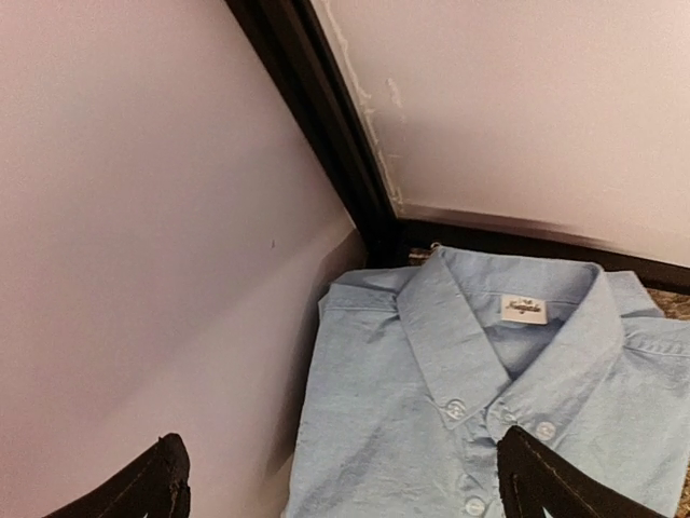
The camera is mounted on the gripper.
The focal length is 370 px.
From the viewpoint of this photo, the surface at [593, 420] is 0.18 metres away.
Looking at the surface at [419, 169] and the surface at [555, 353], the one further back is the surface at [419, 169].
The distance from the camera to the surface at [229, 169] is 0.18 metres.
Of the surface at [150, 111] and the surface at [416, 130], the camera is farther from the surface at [416, 130].
